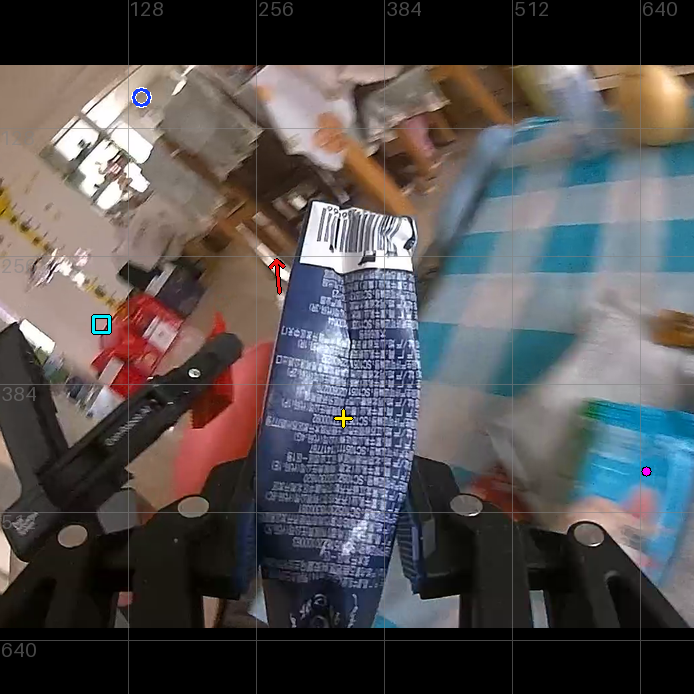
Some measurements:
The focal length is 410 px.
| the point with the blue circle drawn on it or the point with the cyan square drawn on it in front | The point with the cyan square drawn on it. |
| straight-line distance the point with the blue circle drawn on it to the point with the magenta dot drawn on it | 5.3 m. |
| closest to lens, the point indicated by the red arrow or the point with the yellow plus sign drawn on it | The point with the yellow plus sign drawn on it. |
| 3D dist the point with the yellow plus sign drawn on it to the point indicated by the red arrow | 2.2 m. |
